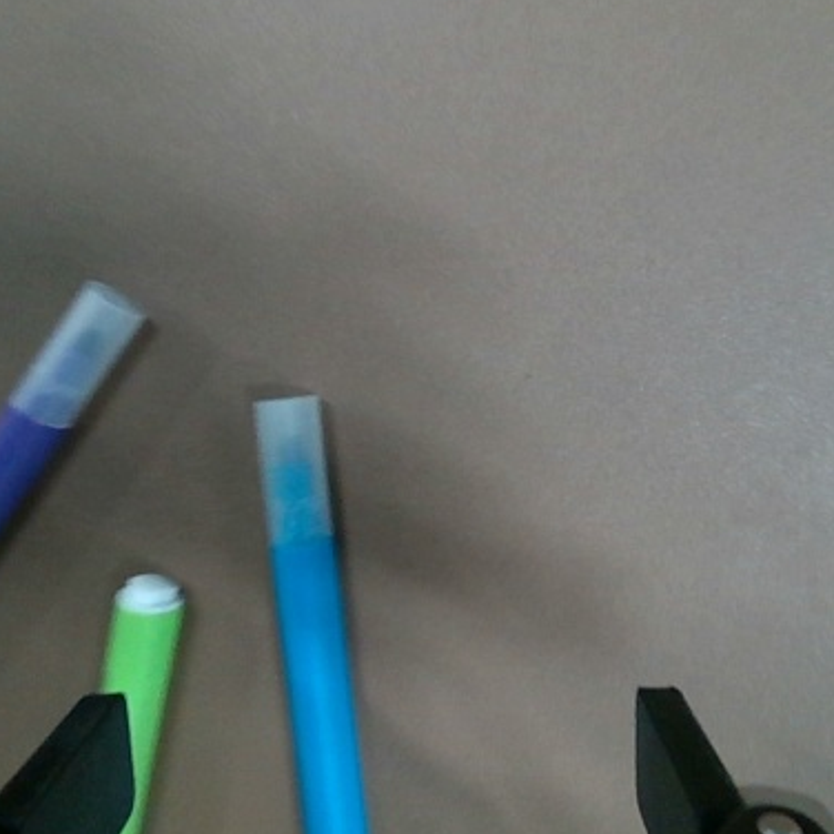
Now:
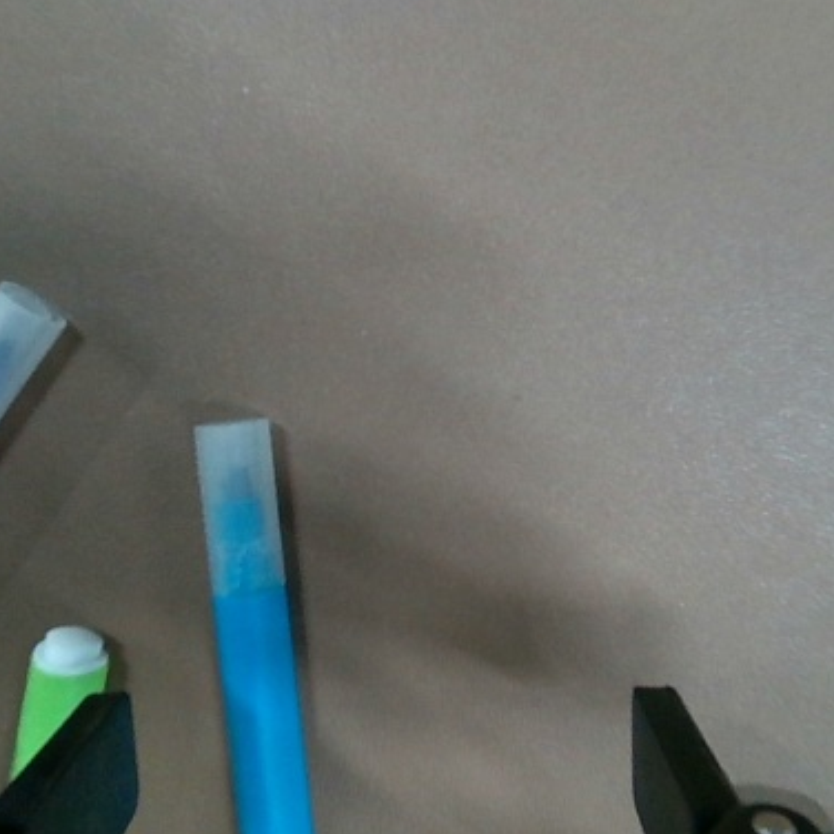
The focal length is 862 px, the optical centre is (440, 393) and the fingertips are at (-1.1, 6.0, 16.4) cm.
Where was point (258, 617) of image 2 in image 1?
[310, 564]
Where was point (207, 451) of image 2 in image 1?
[264, 422]
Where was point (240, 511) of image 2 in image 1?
[293, 473]
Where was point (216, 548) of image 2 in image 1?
[273, 505]
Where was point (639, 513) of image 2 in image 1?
[634, 473]
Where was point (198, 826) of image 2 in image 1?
[258, 751]
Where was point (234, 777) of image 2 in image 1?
[291, 709]
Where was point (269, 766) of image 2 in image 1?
[321, 695]
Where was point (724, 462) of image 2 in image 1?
[705, 429]
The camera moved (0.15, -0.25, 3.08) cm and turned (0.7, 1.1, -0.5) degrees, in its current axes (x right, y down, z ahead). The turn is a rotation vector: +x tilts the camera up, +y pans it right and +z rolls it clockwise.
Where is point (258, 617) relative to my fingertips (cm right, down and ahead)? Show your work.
In image 1: (310, 564)
Lens distortion: small
Without the rotation = (310, 564) rotated by (-0.7, -1.1, 0.5) degrees = (291, 574)
Disparity in y = 574 - 617 = -43 px
Pixels from centre = 574 - 393 = 181 px
Depth = (focal length · move down - pixels from centre · move ahead) / disparity = (862 · (-0.25) - 181 · 3.08) / (-43) = (-215.5 - 557.48) / (-43) = -772.98 / (-43) = 18.0 cm
Right of the camera = (x - centre x) · depth / focal length = (258 - 440) · 18.0 / 862 = -3.8 cm
Down from the camera = (y - centre y) · depth / focal length = (617 - 393) · 18.0 / 862 = 4.7 cm
Offset = (right, down, depth) - fingertips = (-3.8, 4.7, 18.0) - (-1.1, 6.0, 16.4) = (-2.7, -1.3, 1.6) cm
Between the fingers? no
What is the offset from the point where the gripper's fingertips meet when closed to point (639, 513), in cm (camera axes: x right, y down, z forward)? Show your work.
In image 1: (634, 473)
Lens distortion: small
Without the rotation = (634, 473) rotated by (-0.7, -1.1, 0.5) degrees = (616, 485)
Disparity in y = 485 - 513 = -28 px
Pixels from centre = 485 - 393 = 92 px
Depth = (focal length · move down - pixels from centre · move ahead) / disparity = (862 · (-0.25) - 92 · 3.08) / (-28) = (-215.5 - 283.36) / (-28) = -498.86 / (-28) = 17.8 cm
Right of the camera = (x - centre x) · depth / focal length = (639 - 440) · 17.8 / 862 = 4.1 cm
Down from the camera = (y - centre y) · depth / focal length = (513 - 393) · 17.8 / 862 = 2.5 cm
Offset = (right, down, depth) - fingertips = (4.1, 2.5, 17.8) - (-1.1, 6.0, 16.4) = (5.2, -3.5, 1.4) cm
Between the fingers? no
